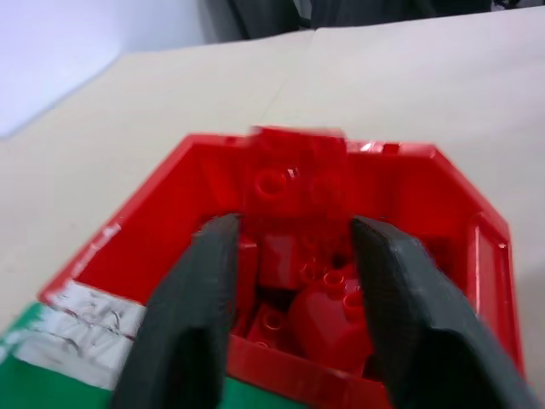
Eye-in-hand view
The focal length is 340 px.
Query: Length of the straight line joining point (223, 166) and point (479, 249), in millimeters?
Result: 140 millimeters.
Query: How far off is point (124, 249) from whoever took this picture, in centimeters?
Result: 16.8 centimeters.
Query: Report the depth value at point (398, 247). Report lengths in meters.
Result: 0.072 meters.
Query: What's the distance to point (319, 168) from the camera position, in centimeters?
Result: 12.2 centimeters.
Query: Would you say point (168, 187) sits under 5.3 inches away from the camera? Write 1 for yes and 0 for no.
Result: 0
